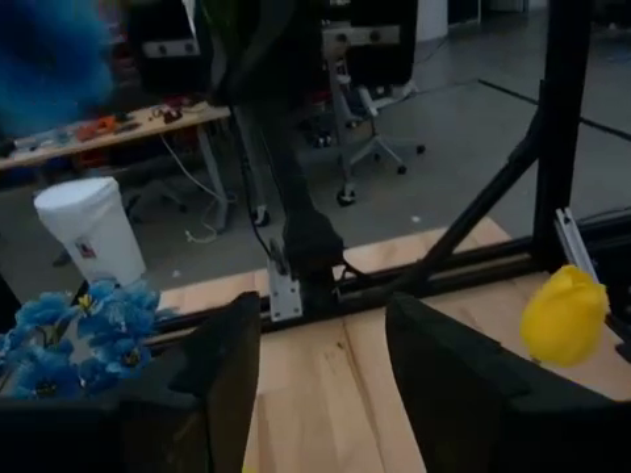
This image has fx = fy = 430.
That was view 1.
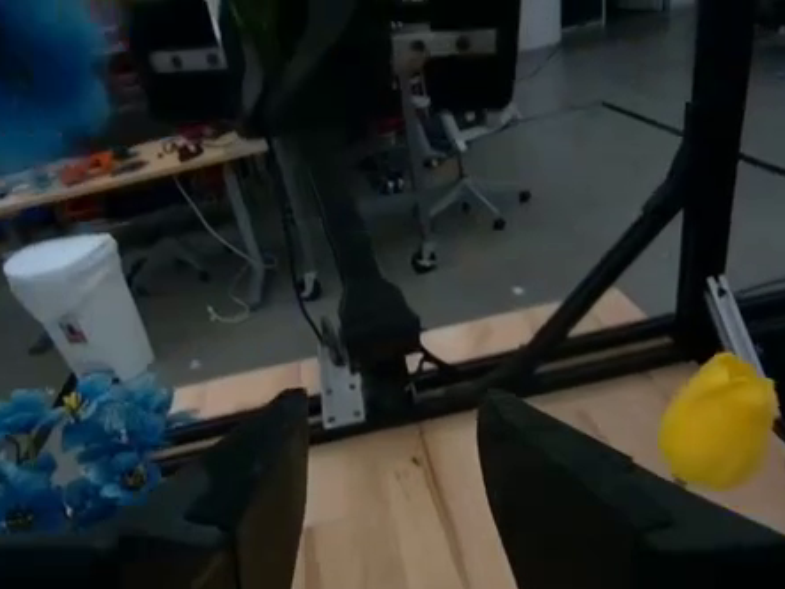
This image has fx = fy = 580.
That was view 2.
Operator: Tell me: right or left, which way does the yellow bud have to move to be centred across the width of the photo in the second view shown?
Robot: left
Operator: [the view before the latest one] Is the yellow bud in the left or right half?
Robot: right
